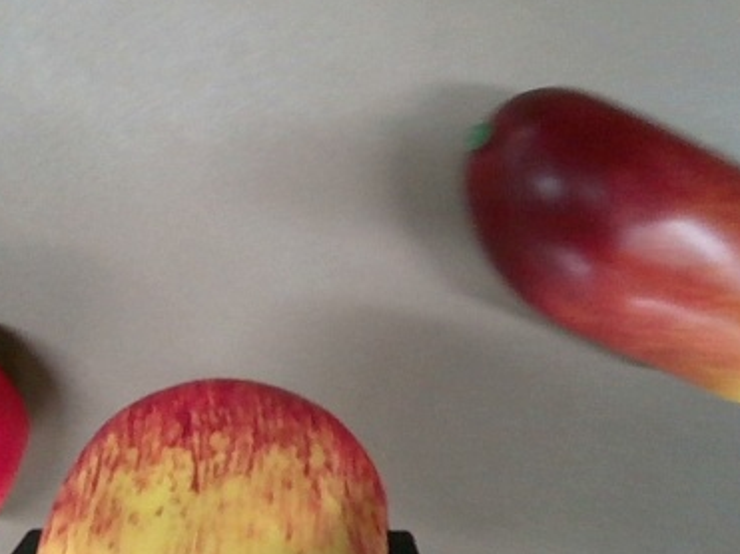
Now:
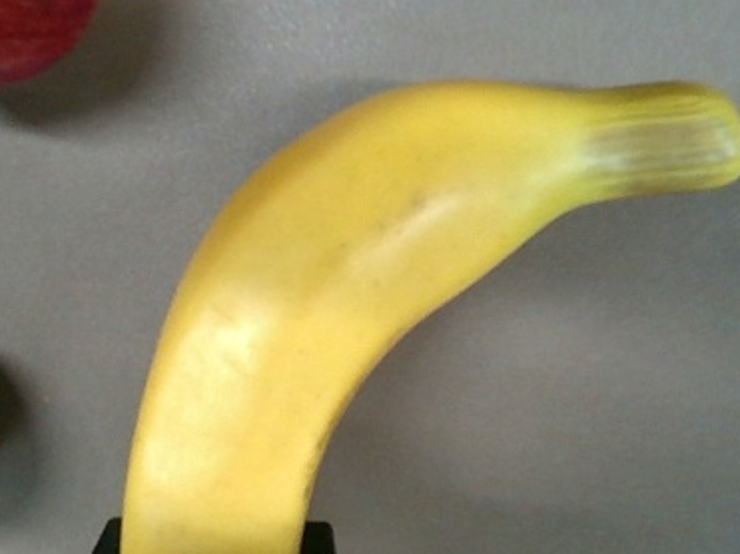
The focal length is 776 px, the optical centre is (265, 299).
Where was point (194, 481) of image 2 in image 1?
out of view
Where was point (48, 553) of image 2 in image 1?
out of view
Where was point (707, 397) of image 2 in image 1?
out of view
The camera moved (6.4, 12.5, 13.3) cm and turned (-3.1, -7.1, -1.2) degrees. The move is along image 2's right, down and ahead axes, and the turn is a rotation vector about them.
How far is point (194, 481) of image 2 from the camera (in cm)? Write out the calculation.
In image 1: out of view, so can't triangulate
Depth ≈ 12.6 cm
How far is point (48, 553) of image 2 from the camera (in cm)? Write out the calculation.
In image 1: out of view, so can't triangulate
Depth ≈ 20.8 cm
